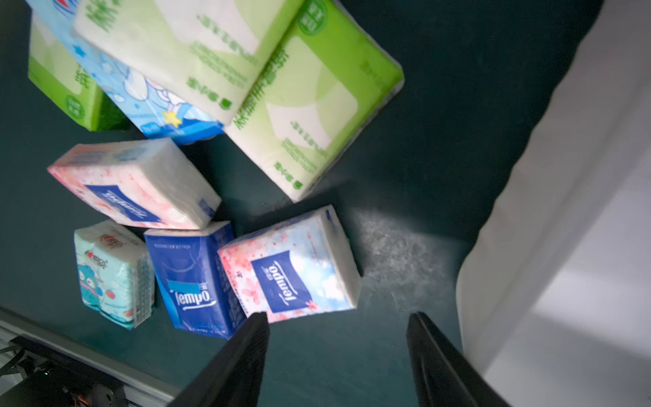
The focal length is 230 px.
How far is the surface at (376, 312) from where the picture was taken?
0.152 metres.
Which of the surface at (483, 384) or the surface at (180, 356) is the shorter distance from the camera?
The surface at (483, 384).
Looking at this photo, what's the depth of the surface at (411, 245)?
0.134 metres.
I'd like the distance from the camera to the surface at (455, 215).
0.123 metres.
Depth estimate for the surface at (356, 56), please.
0.089 metres.
